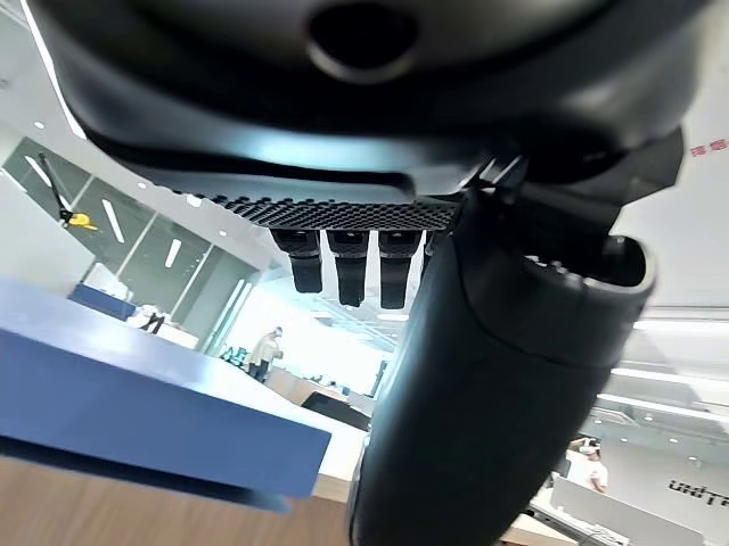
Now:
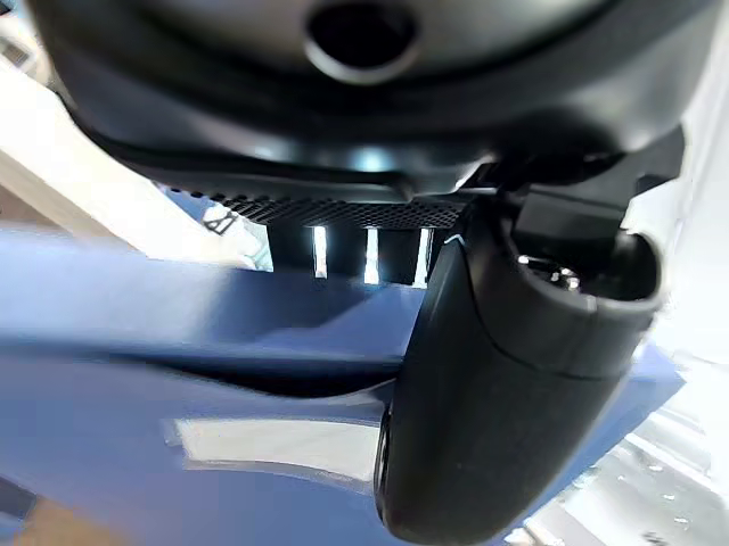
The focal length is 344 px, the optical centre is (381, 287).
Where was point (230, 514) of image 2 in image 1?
out of view
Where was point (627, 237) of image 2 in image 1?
on the gripper
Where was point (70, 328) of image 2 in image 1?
out of view
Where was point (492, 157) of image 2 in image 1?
on the gripper
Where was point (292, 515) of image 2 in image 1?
out of view
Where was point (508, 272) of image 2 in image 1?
on the gripper
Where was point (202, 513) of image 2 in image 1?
out of view
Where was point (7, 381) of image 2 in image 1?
out of view
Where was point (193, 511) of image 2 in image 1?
out of view
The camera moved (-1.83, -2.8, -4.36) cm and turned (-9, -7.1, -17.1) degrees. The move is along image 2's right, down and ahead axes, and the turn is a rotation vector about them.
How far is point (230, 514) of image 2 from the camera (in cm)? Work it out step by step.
Same point in image 1: out of view, so can't triangulate
Depth ≈ 14.5 cm
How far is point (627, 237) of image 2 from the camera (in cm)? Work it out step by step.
Same point in image 1: it moves with the camera, so can't triangulate
Depth ≈ 6.2 cm
